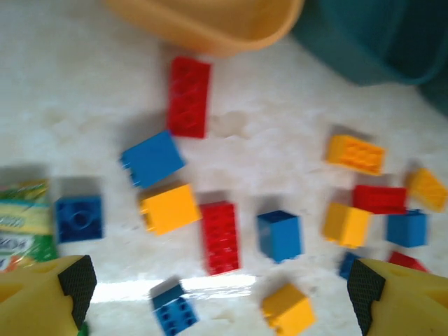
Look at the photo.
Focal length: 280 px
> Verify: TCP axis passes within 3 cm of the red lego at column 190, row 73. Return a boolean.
False
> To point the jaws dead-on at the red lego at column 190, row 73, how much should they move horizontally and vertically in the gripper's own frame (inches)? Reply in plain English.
Aligning the claw with the red lego at column 190, row 73 in the end effector's frame takes 1.0 in left and 1.7 in up.
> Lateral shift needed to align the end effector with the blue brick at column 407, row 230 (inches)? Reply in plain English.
The lateral move that lines the hand up with the blue brick at column 407, row 230 is 8.6 in right.
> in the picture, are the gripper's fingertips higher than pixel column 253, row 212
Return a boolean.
False.
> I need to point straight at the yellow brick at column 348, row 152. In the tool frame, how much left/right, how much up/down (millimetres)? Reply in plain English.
The in-plane displacement from the gripper axis to the yellow brick at column 348, row 152 amounts to 138 mm right and 41 mm down.
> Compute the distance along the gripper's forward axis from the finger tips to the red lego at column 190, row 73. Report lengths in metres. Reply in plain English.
For the fingertips to be even with the red lego at column 190, row 73, the arm must advance 0.167 m.
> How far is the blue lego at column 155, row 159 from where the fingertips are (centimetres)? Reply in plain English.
The blue lego at column 155, row 159 sits 13.5 cm from the gripper's fingertips.
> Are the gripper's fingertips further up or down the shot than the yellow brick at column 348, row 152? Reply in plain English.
In the shot, the gripper's fingertips appear further down.
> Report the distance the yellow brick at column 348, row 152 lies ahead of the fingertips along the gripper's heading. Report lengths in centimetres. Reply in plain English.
Along the gripper's pointing direction, the yellow brick at column 348, row 152 lies ahead of the fingertips by 20.7 cm.
